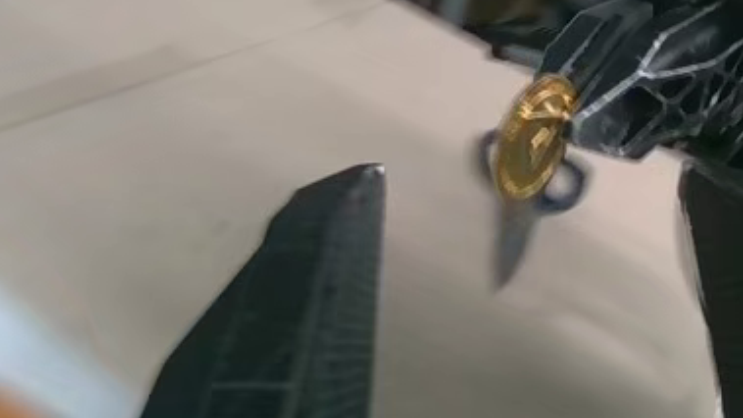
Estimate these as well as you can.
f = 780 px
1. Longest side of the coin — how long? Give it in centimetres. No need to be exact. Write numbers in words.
two centimetres
